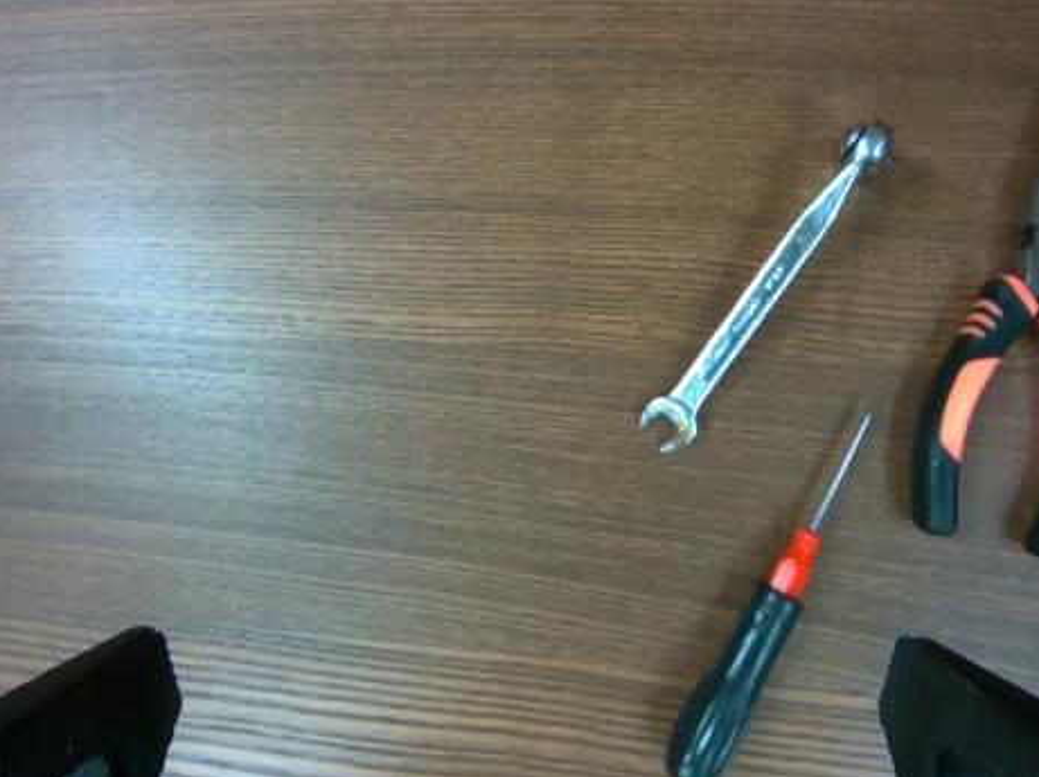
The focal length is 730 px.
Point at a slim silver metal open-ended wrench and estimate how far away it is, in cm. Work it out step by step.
Position in the image: (866, 145)
Opposite edges: (671, 421), (880, 122)
Apparent span = √((880 - 671)² + (421 - 122)²) = 365 px
Real span ≈ 11.9 cm
Depth = focal length · real span / apparent span = 730 · 11.9 / 365 = 23.8 cm
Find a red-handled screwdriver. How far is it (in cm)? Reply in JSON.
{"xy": [711, 726], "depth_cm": 24.8}
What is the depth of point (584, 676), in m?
0.27
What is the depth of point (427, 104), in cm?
29.1
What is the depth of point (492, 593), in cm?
27.9
